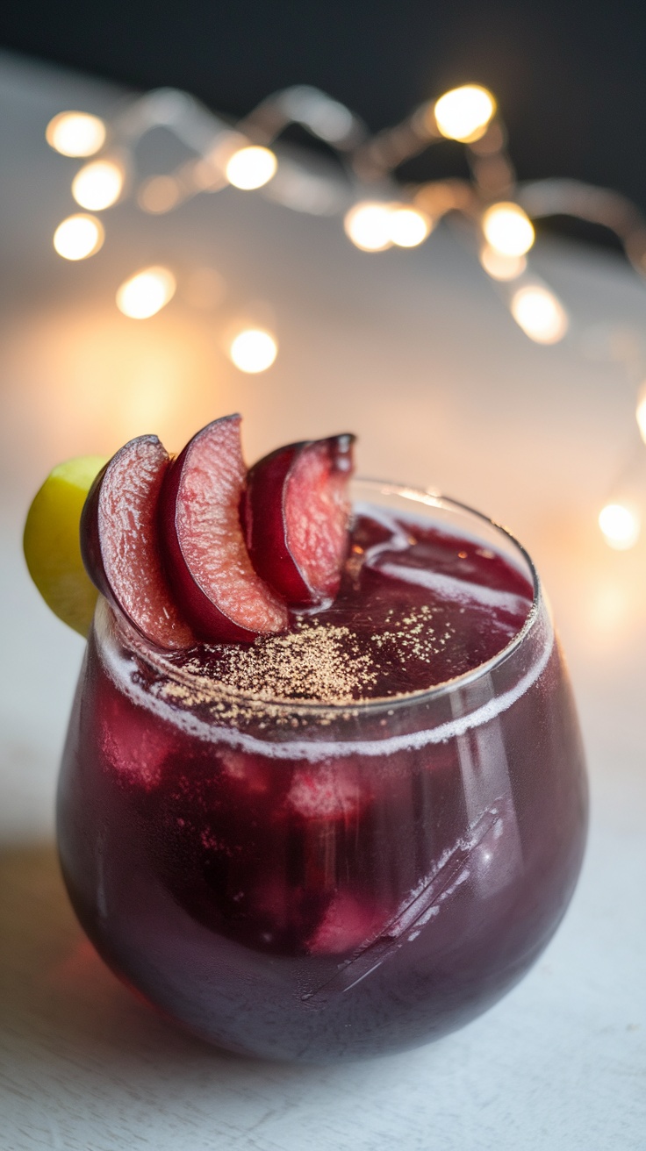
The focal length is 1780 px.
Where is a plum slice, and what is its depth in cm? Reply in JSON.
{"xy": [214, 539], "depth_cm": 33.9}
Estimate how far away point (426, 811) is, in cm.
30.9
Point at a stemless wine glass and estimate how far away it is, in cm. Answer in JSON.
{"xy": [325, 834], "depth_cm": 30.4}
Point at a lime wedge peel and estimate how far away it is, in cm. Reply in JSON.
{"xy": [62, 541], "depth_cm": 35.3}
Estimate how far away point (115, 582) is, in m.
0.322
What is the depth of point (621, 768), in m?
0.441
